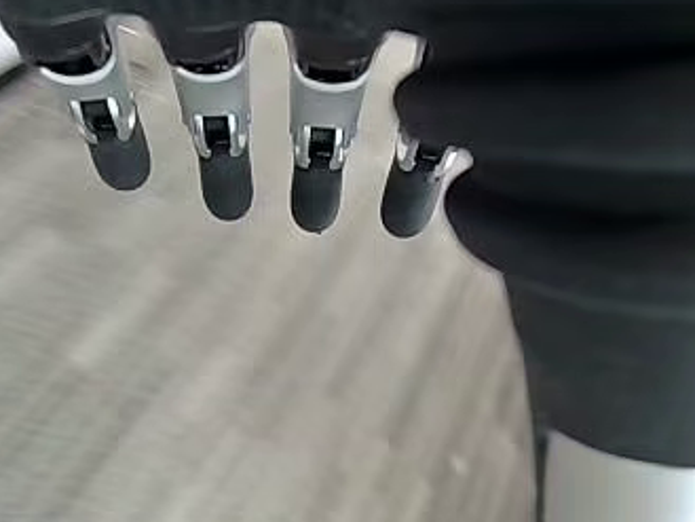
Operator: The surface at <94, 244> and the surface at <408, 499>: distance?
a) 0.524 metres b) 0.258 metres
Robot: a
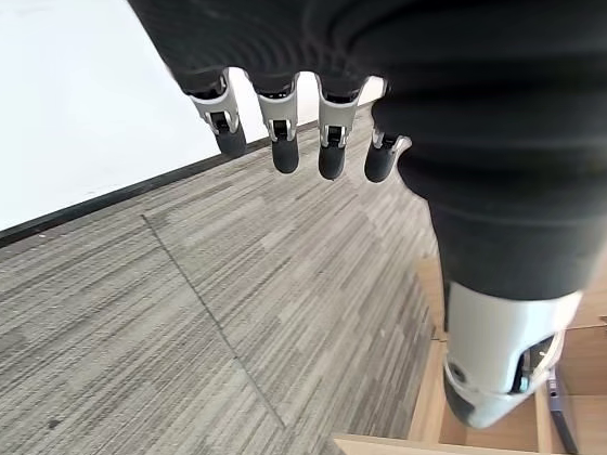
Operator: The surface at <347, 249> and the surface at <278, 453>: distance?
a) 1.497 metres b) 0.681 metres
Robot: b
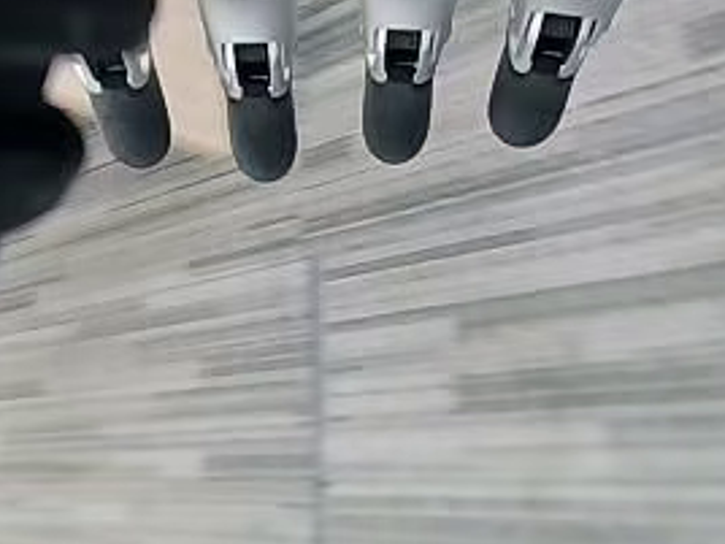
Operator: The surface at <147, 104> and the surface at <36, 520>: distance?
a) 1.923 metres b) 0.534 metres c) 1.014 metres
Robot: c
